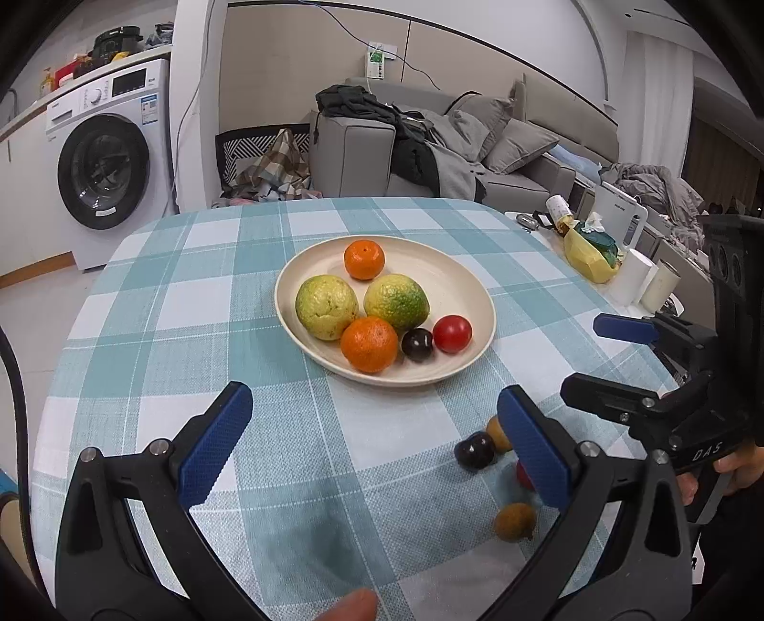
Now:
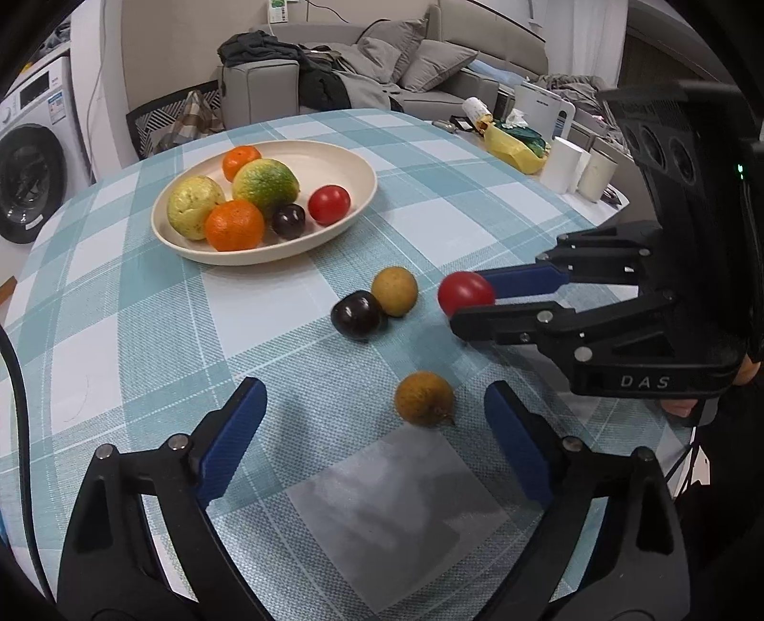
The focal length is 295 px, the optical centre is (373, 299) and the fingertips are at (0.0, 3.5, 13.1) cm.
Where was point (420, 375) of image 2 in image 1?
[519, 507]
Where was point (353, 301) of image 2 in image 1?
[475, 441]
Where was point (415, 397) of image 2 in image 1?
[515, 524]
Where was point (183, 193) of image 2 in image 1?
[321, 296]
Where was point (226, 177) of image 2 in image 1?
[348, 271]
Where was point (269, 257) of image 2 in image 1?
[401, 384]
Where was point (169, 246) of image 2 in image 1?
[294, 340]
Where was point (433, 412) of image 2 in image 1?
[523, 534]
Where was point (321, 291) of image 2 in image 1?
[441, 419]
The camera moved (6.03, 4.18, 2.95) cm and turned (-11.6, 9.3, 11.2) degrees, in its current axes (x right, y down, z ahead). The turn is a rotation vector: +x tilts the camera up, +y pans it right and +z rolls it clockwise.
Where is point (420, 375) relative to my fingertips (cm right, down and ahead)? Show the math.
Match in image 1: (519, 507)
Lens distortion: too large to triangulate
Depth by eye ~ 12.7 cm
Right of the camera = (x - centre x) * depth / focal length = (420 - 373) * 12.7 / 295 = 2.0 cm
Down from the camera = (y - centre y) * depth / focal length = (375 - 299) * 12.7 / 295 = 3.3 cm
Offset = (right, down, depth) - fingertips = (2.0, 3.3, 12.7) - (0.0, 3.5, 13.1) = (2.0, -0.2, -0.4) cm
Between the fingers? maybe
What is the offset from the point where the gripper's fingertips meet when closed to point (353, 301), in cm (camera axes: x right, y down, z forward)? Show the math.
Match in image 1: (475, 441)
Lens distortion: too large to triangulate
Depth by eye ~ 15.0 cm
Right of the camera = (x - centre x) * depth / focal length = (353 - 373) * 15.0 / 295 = -1.0 cm
Down from the camera = (y - centre y) * depth / focal length = (301 - 299) * 15.0 / 295 = 0.1 cm
Offset = (right, down, depth) - fingertips = (-1.0, 0.1, 15.0) - (0.0, 3.5, 13.1) = (-1.0, -3.4, 1.9) cm
Between the fingers? no
